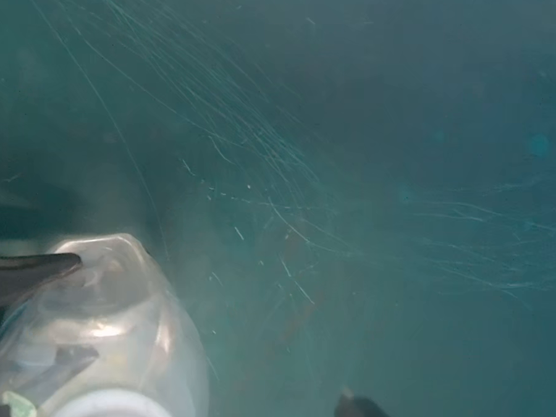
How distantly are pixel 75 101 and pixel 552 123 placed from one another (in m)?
0.347

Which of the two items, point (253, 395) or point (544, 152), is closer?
point (253, 395)

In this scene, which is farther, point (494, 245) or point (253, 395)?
point (494, 245)

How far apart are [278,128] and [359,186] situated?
6.9 cm

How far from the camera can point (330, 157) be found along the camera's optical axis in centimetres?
29.2

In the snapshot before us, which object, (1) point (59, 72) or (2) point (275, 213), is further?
(2) point (275, 213)

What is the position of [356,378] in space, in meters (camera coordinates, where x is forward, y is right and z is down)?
(0.313, 0.049, 0.108)

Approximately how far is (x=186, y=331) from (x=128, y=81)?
0.481ft

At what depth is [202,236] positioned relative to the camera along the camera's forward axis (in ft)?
0.841

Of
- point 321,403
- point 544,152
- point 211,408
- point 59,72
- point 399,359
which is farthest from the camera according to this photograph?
point 544,152

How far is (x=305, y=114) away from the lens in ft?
0.926

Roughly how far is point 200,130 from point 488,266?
0.772 ft

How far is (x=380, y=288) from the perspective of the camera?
0.316 metres

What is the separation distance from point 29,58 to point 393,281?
10.72 inches

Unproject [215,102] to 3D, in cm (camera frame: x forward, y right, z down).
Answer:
(25.4, -4.0, -6.1)

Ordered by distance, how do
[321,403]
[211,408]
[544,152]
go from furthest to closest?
[544,152] > [321,403] > [211,408]

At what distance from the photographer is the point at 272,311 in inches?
11.06

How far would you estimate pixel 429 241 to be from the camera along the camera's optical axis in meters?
0.331

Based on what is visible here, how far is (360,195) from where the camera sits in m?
0.304

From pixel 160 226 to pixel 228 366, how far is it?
0.096m

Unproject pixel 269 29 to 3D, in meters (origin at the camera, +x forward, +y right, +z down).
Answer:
(0.267, -0.008, -0.105)

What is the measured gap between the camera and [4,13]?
0.196 m

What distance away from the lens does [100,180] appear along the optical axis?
22.5cm
